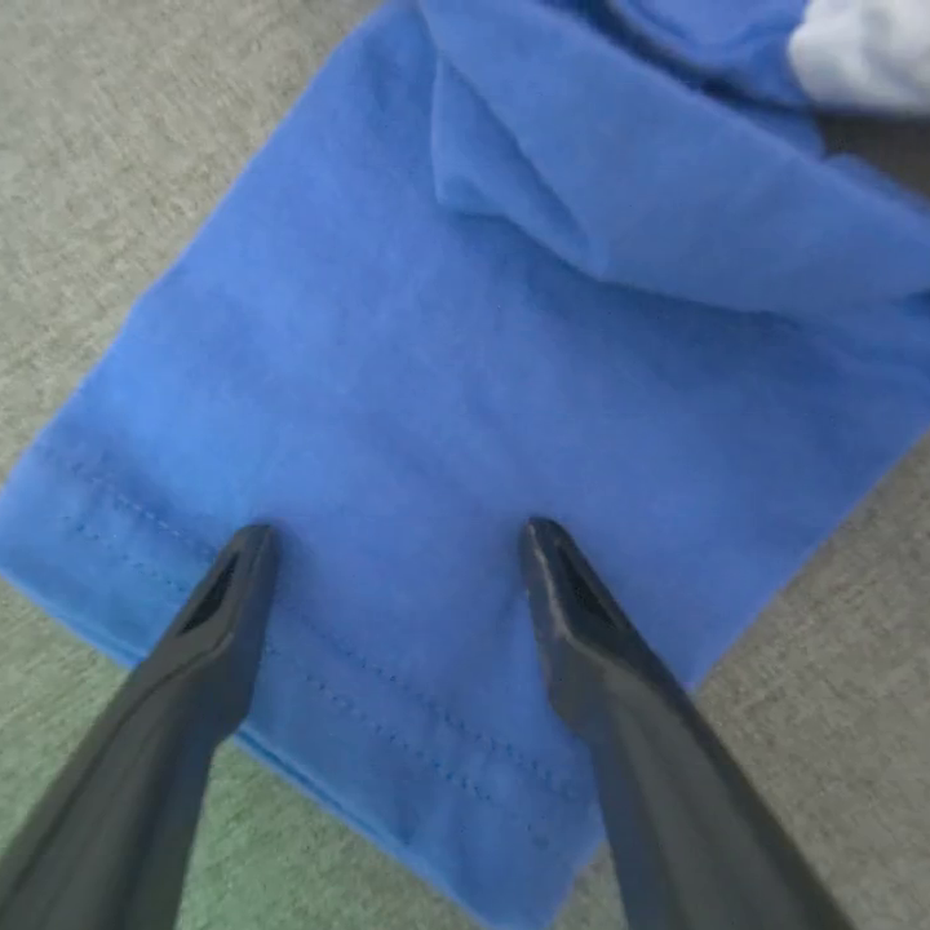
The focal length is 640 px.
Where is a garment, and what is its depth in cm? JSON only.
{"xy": [541, 295], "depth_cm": 10.2}
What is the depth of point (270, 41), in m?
0.116
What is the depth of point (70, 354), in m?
0.107
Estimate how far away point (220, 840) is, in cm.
9.5
